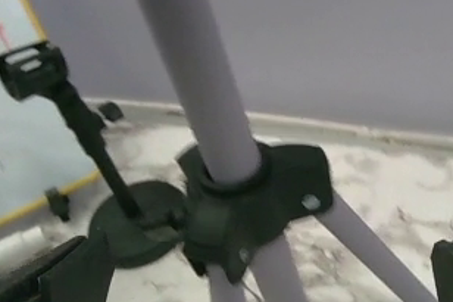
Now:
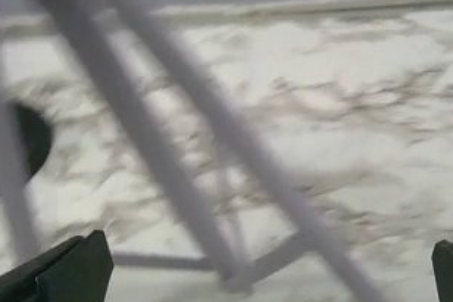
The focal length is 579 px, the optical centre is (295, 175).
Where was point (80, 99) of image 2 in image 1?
hidden
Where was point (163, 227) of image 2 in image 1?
out of view
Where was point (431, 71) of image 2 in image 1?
out of view
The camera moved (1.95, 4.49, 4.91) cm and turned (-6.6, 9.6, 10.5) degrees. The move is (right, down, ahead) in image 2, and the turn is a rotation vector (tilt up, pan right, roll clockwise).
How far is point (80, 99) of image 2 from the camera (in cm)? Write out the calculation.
Match in image 1: hidden, so can't triangulate
Depth: about 56.4 cm
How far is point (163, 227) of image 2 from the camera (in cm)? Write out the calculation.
Match in image 1: out of view, so can't triangulate
Depth: about 46.1 cm
